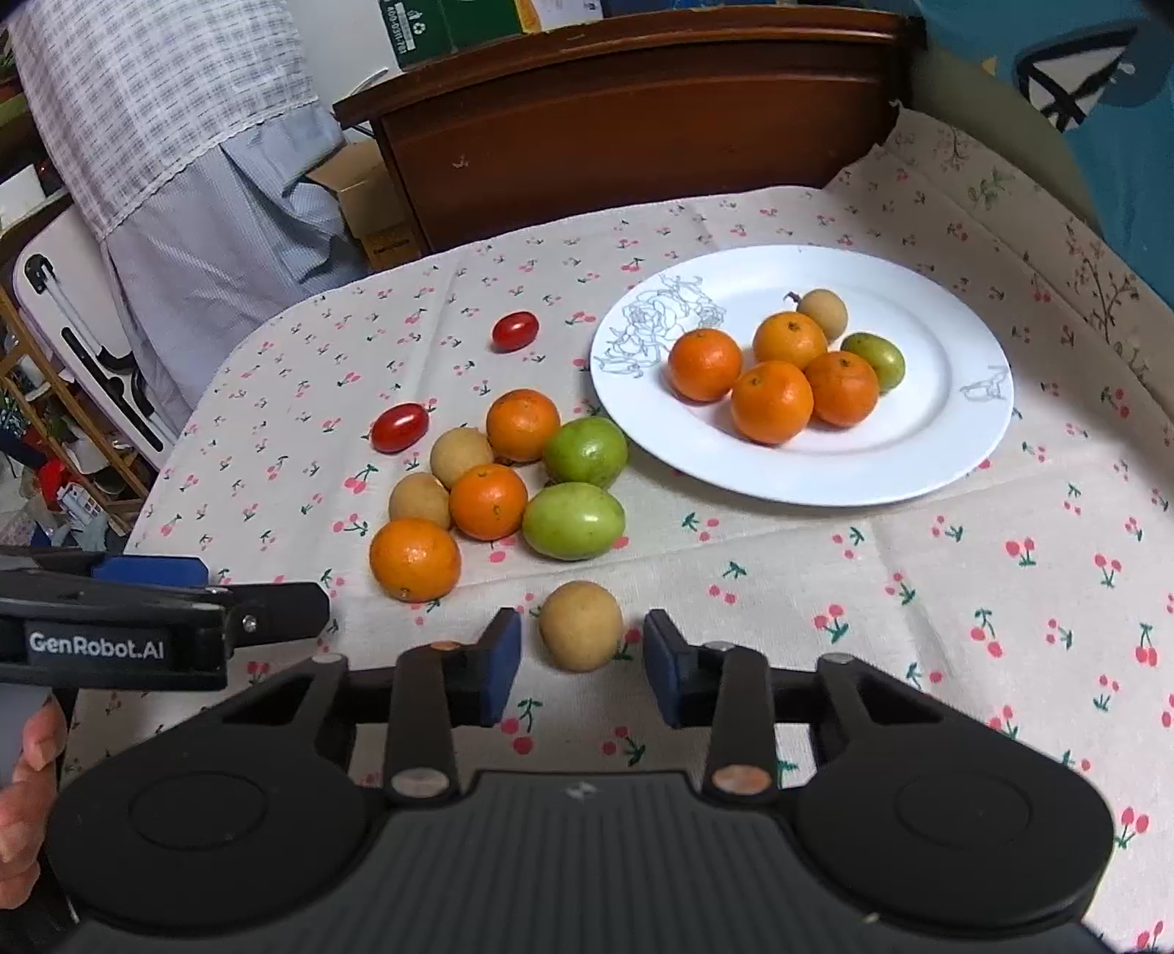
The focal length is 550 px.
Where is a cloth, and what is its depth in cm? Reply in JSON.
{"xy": [1017, 594], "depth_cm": 14.2}
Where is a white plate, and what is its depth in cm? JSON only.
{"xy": [947, 415], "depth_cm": 19.1}
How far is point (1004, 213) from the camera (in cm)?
21.5
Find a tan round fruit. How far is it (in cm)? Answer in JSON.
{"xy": [580, 621], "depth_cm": 15.2}
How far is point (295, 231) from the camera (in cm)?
55.8
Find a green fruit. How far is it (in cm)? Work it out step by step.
Location: (572, 521)
Endpoints: (523, 521), (625, 521)
Apparent size = 625 - 523 = 102 px
Physical size ~ 3.6 cm
Depth = focal length * physical size / apparent size = 550 * 3.6 / 102 = 19.4 cm
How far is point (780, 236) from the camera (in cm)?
33.5
